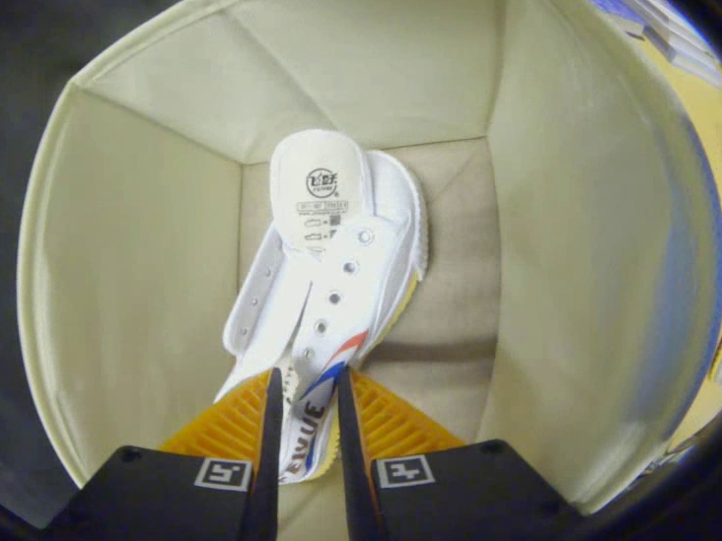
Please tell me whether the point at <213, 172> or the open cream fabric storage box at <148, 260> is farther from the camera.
point at <213, 172>
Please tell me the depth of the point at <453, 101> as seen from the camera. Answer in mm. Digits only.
150
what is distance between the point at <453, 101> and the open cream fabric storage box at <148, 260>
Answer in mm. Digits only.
207
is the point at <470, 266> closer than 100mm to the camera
no
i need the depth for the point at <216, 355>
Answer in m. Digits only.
0.220
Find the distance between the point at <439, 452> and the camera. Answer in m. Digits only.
0.074
